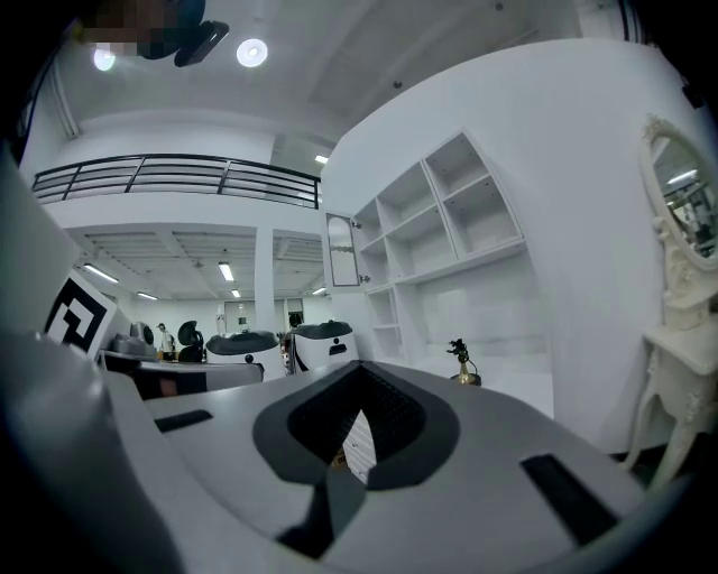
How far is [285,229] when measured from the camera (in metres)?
2.103

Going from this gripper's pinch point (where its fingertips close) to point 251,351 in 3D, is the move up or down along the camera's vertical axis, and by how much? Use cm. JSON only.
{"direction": "down", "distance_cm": 36.6}

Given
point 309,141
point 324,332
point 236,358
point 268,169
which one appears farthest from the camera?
point 309,141

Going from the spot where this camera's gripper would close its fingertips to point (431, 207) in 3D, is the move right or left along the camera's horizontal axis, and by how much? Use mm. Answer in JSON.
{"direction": "right", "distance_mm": 351}

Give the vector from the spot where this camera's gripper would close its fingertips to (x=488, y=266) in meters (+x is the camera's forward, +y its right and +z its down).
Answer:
(0.648, 0.662, -0.150)

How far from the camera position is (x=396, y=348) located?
4.038ft

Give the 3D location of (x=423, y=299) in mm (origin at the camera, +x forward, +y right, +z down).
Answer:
(1090, 412, 100)

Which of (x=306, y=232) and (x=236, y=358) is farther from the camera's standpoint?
(x=306, y=232)

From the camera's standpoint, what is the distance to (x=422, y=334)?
3.381 feet

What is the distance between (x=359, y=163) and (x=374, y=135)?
0.339 meters

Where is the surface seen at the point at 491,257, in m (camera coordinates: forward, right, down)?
(0.632, 0.571, -0.122)

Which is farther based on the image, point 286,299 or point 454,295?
point 286,299

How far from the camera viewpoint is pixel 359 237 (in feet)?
4.160

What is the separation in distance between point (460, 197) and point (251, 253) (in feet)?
11.403

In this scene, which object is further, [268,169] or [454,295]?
[268,169]

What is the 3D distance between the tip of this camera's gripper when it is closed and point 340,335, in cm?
135.7

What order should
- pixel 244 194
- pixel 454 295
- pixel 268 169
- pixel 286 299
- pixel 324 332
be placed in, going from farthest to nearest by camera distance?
pixel 286 299 > pixel 268 169 > pixel 244 194 > pixel 324 332 > pixel 454 295

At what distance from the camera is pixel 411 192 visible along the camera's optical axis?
1043 mm

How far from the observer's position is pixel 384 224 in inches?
41.16

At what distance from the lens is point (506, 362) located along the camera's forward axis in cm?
64.5

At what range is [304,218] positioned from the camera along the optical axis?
2.311 metres

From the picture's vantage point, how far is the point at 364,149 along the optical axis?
1.567 meters

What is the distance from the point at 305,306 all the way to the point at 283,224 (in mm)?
2865

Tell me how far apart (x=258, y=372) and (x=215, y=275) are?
5.024 m

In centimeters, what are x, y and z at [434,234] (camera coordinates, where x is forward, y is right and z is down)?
(99.3, 45.8, -31.6)

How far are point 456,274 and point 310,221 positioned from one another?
7.021 feet

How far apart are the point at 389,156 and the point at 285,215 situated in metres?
1.576
